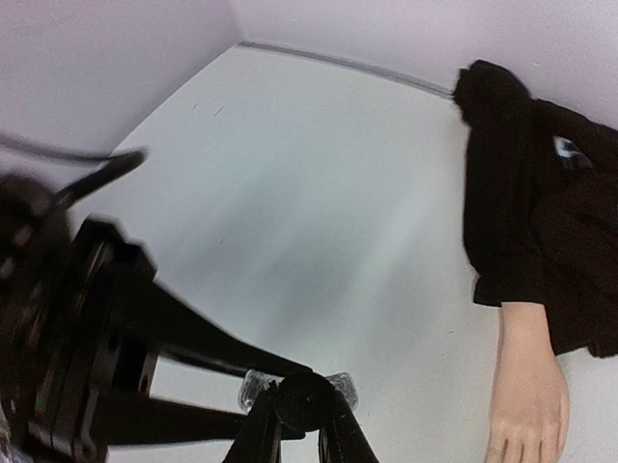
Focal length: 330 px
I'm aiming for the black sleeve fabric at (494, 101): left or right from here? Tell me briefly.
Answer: It's right for the black sleeve fabric at (494, 101).
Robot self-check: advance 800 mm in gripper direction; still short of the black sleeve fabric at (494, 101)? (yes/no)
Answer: no
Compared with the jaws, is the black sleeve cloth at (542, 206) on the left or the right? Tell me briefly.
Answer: I'm going with right.
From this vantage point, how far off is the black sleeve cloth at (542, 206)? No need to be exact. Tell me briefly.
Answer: Maybe 293 mm.
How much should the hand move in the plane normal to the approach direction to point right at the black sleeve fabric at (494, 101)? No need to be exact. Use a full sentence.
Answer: It's 245 mm right and 80 mm up in the gripper's frame.
